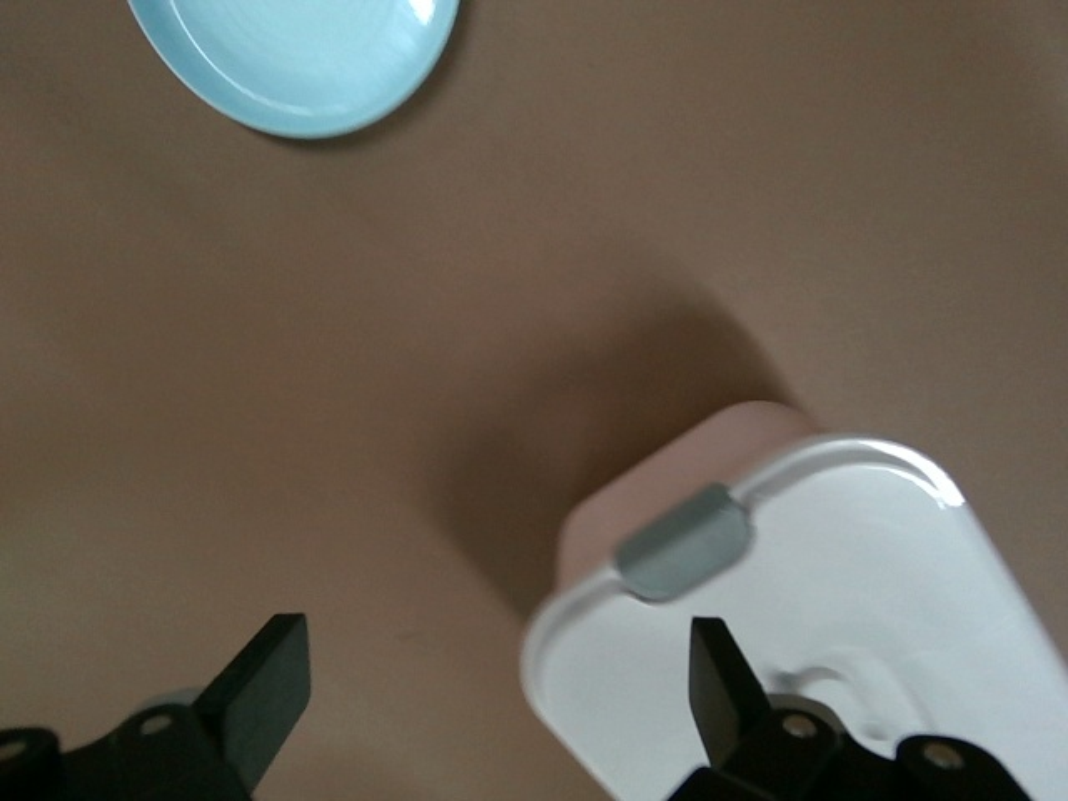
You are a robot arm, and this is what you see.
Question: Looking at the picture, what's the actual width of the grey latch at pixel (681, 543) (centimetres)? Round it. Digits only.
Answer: 4

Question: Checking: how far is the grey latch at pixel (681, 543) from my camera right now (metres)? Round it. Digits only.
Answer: 0.30

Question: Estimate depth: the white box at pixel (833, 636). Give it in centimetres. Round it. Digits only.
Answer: 32

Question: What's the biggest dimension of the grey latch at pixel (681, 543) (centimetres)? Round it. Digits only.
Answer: 7

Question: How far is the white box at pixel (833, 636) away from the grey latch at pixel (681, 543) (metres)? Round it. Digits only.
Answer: 0.10

